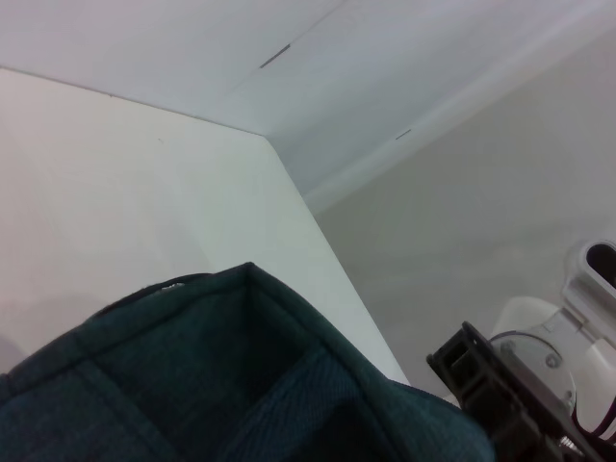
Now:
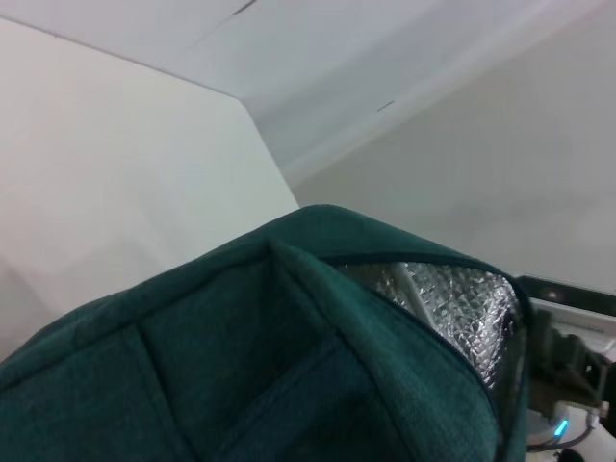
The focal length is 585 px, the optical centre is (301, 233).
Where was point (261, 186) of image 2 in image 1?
[286, 213]
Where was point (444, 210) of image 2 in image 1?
[462, 230]
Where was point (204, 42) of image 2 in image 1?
[233, 91]
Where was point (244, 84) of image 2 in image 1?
[269, 123]
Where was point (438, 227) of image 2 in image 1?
[457, 247]
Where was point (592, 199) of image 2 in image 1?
[606, 216]
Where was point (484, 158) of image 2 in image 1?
[499, 179]
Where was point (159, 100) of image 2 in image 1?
[196, 142]
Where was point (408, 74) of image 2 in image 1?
[420, 105]
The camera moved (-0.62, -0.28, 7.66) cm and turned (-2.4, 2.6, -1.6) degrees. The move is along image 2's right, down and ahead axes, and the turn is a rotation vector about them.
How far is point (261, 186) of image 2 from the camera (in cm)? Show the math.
Match in image 1: (286, 213)
Lens distortion: small
Corrected for the turn = (286, 213) rotated by (2.4, -2.6, 1.6) degrees = (260, 188)
Parallax in y = 188 - 186 = 2 px, too small to triangulate
Depth ~ 72.4 cm
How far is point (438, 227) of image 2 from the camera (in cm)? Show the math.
Match in image 1: (457, 247)
Lens distortion: small
Corrected for the turn = (457, 247) rotated by (2.4, -2.6, 1.6) degrees = (429, 226)
Parallax in x = 429 - 438 = -9 px, too small to triangulate
Depth ~ 145.3 cm
